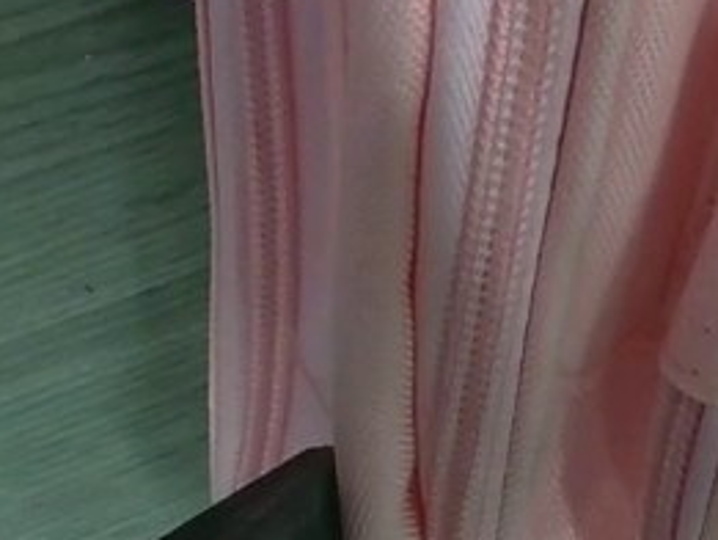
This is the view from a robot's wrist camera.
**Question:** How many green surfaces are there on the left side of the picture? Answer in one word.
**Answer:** One

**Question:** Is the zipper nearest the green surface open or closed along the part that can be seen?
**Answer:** It looks closed along the part that can be seen.

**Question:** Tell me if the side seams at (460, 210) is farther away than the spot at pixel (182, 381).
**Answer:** no

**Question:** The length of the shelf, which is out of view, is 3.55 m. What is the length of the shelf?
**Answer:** The shelf is 3.55 m long.

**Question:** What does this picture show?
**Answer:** It is a close-up of pink fabric with zippers and pale edging beside a green, streaked surface, with a dark shape at the bottom edge.

